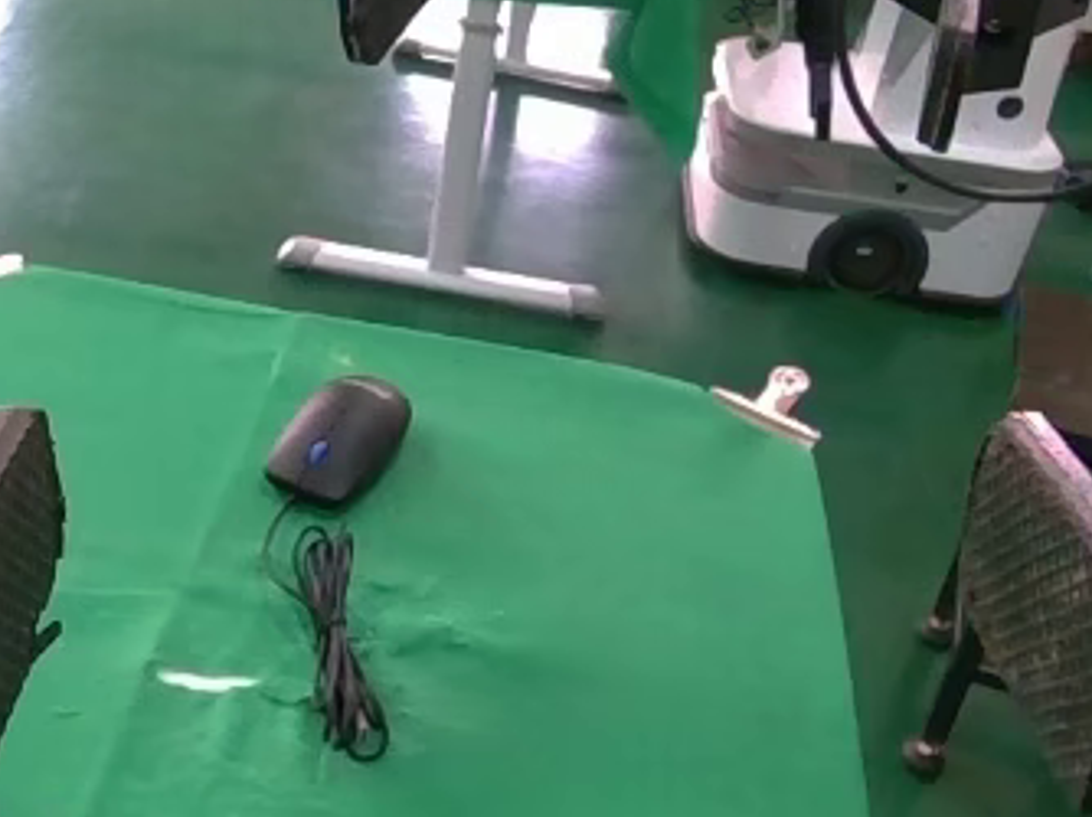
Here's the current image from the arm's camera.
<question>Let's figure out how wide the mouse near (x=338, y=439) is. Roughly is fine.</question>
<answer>6 centimetres</answer>
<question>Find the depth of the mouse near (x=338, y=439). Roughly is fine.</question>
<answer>81 centimetres</answer>
